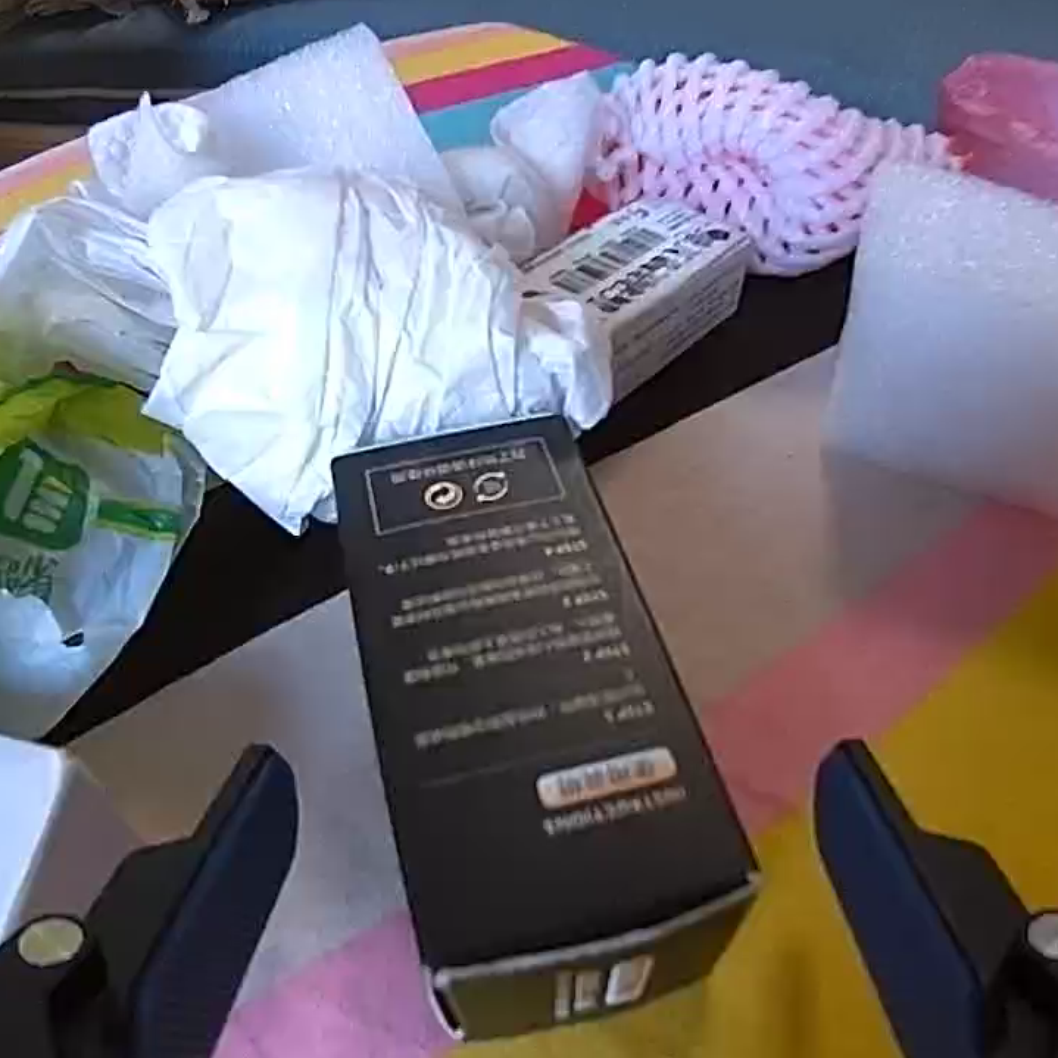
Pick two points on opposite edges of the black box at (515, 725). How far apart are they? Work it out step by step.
True size: about 3.8 cm
Edges: (377, 757), (683, 687)
Size in the image = sqrt((683 - 377)^2 + (757 - 687)^2) = 314 px
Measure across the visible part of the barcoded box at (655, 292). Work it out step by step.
True size: about 3.9 cm
Edges: (598, 220), (695, 342)
Size in the image = sqrt((695 - 598)^2 + (342 - 220)^2) = 156 px
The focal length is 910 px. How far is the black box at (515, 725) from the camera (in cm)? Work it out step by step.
Depth = focal length * true size / size in the image = 910 * 3.8 / 314 = 11.0 cm
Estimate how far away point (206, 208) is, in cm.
13.7
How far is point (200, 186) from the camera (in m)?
0.14
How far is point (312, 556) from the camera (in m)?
0.18
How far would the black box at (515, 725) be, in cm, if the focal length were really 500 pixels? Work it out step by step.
Depth = focal length * true size / size in the image = 500 * 3.8 / 314 = 6.1 cm
